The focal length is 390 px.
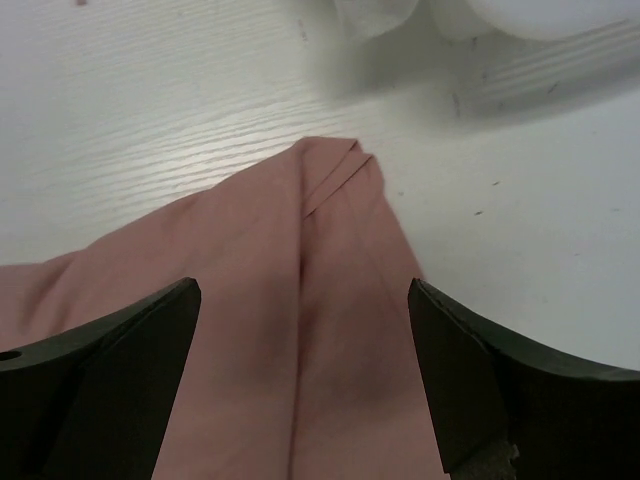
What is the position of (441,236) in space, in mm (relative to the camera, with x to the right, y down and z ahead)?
(76, -6, 247)

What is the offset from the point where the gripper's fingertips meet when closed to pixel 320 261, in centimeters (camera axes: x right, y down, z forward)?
(0.6, -0.7, 9.1)

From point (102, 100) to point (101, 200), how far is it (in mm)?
58

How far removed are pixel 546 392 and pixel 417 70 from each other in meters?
0.222

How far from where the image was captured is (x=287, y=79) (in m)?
0.232

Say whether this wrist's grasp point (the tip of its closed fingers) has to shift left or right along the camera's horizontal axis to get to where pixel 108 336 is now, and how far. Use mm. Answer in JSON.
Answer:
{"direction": "left", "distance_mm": 42}

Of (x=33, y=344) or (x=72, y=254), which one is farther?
(x=72, y=254)

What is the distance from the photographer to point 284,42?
231 millimetres

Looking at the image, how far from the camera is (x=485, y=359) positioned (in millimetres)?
83

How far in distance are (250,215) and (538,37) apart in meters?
0.164

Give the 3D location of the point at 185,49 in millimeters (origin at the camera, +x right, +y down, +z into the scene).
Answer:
(-79, -115, 226)

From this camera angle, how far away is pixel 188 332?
138mm

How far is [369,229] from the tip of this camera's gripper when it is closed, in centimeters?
10.3

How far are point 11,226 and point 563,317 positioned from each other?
1.140ft

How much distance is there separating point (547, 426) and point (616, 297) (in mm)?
257

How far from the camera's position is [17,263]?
8.91 inches

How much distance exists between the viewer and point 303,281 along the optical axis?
24.1 cm

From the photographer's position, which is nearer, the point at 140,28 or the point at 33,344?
the point at 33,344

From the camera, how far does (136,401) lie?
9.9cm

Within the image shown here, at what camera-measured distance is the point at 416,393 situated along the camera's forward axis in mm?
252

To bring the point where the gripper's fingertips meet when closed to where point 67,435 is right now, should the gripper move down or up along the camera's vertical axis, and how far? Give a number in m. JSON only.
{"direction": "down", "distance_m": 0.019}

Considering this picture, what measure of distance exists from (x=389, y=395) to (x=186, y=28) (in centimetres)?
25.5

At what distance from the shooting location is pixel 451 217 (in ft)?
0.808

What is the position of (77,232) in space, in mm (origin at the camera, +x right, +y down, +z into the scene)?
(-143, -8, 228)
